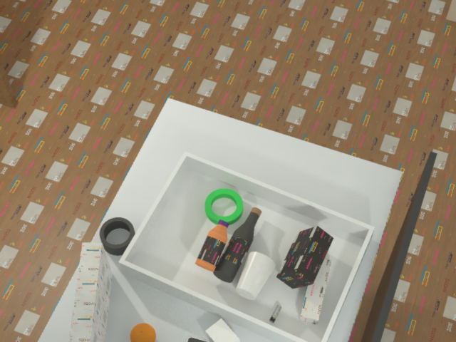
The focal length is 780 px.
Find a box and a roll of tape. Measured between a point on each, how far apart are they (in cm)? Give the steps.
Box: pixel (315, 295), depth ≈ 213.0 cm
Roll of tape: pixel (224, 194), depth ≈ 232.0 cm
Offset across the image ≈ 36.7 cm
Depth offset = 232.0 - 213.0 = 19.0 cm
Distance = sqrt(offset across the image^2 + depth offset^2) = sqrt(36.7^2 + 19.0^2) = 41.3 cm
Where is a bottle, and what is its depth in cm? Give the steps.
Location: (237, 248)
Edge pixels: (221, 279), (257, 208)
Apparent size = sqrt((257 - 221)^2 + (279 - 208)^2) = 80 px
True size ≈ 23.7 cm
Depth = focal length * true size / apparent size = 780 * 23.7 / 80 = 231.1 cm
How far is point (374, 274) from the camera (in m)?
3.175
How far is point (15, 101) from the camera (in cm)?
360.9
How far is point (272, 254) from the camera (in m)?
2.236
